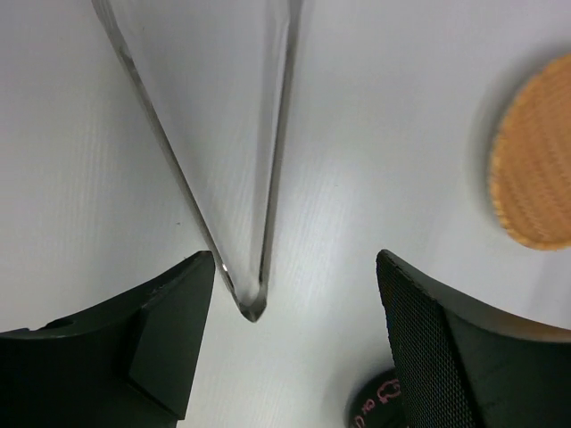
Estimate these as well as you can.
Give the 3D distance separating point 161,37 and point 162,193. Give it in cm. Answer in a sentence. I get 10.3 cm.
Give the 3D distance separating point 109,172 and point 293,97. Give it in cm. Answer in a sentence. I get 14.0 cm.
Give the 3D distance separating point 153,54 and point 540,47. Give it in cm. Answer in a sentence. I get 31.2 cm.
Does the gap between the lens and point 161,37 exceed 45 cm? no
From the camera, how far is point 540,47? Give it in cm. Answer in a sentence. I'd estimate 29.3 cm.
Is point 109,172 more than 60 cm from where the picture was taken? no
